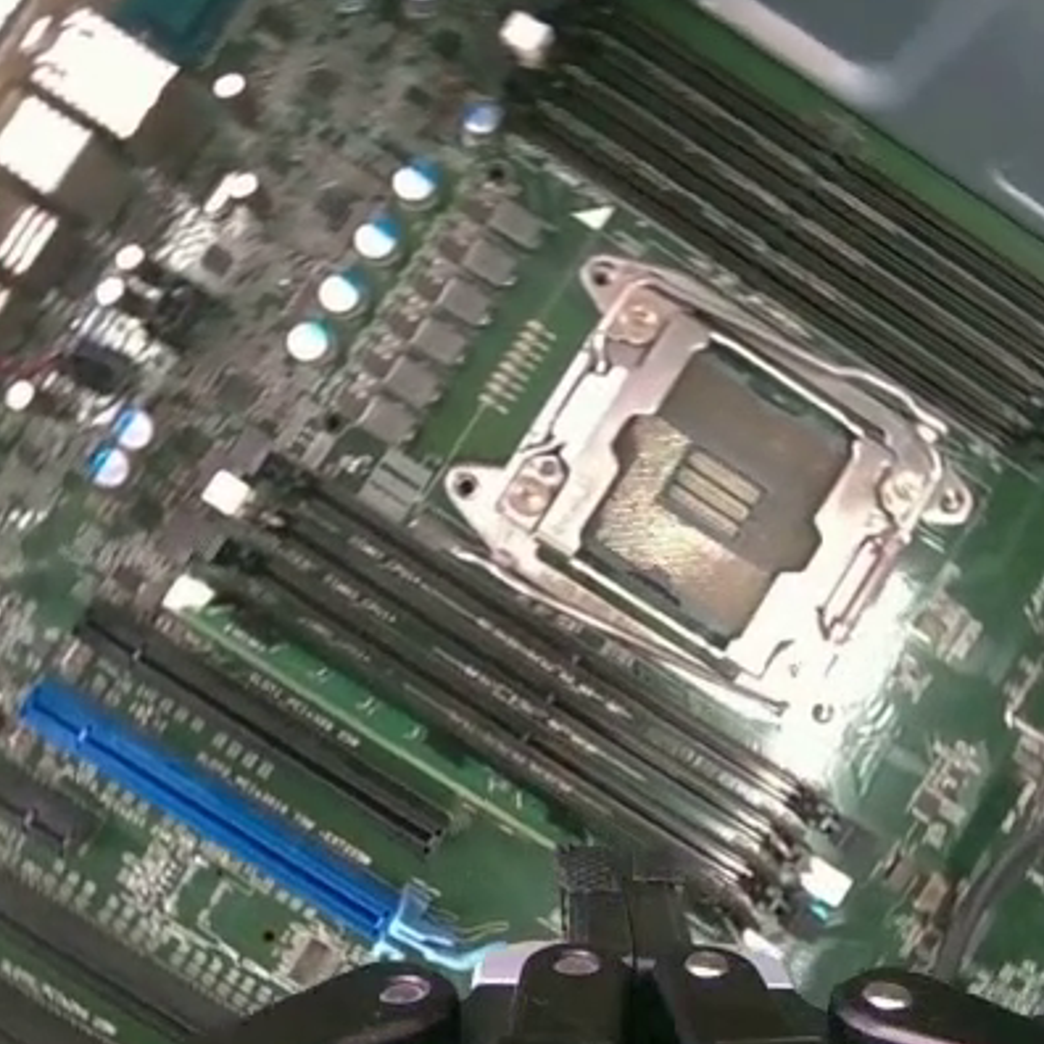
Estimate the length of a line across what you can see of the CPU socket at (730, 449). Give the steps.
Actual size ≈ 7.6 cm
Endpoints: (629, 641), (788, 340)
Size in the image = sqrt((788 - 629)^2 + (641 - 340)^2) = 340 px
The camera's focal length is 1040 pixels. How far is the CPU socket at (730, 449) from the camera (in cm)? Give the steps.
Distance = focal length * actual size / size in the image = 1040 * 7.6 / 340 = 23.2 cm
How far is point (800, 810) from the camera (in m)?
0.226
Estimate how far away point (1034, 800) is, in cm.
23.7
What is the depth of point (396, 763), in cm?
23.0
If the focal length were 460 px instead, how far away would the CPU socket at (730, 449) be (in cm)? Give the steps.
Distance = focal length * actual size / size in the image = 460 * 7.6 / 340 = 10.3 cm
